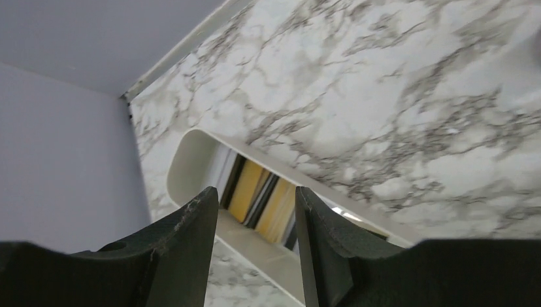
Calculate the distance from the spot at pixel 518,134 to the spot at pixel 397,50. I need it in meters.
A straight line from the spot at pixel 518,134 to the spot at pixel 397,50 would be 0.144 meters long.
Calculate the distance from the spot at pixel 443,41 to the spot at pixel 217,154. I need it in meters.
A straight line from the spot at pixel 443,41 to the spot at pixel 217,154 would be 0.299 meters long.
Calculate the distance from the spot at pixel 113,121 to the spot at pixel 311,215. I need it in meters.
A straight line from the spot at pixel 113,121 to the spot at pixel 311,215 would be 0.583 meters long.
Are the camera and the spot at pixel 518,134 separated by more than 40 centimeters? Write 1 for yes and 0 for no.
0
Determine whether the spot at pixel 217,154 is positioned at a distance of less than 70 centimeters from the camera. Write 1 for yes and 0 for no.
1
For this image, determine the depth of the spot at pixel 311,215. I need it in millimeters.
The z-distance from the camera to the spot at pixel 311,215 is 103 millimeters.
